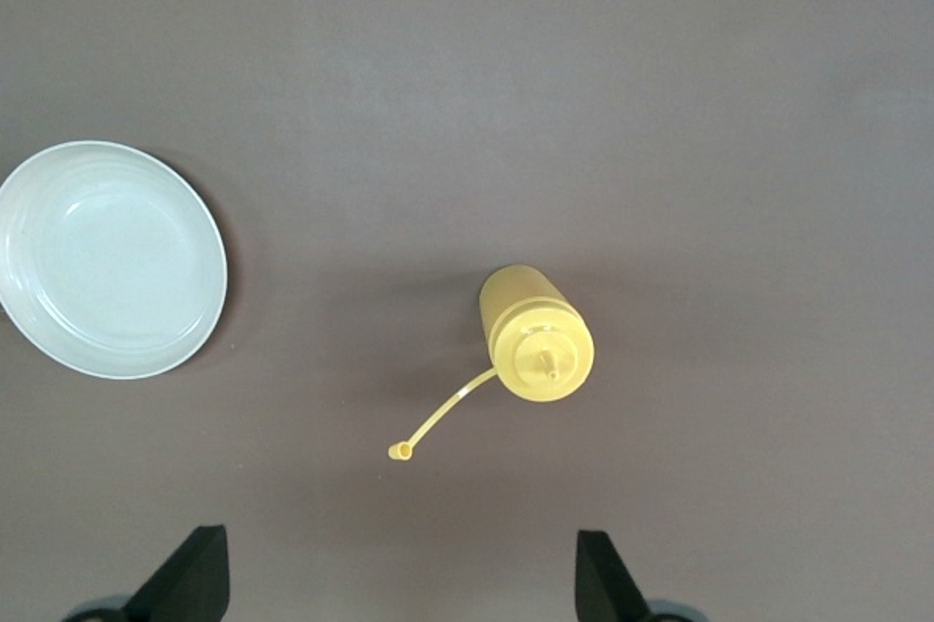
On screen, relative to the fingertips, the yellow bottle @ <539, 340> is higher.
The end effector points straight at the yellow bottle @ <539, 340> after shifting 68 mm right and 30 mm up.
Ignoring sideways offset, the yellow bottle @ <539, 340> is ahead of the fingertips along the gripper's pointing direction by 193 mm.
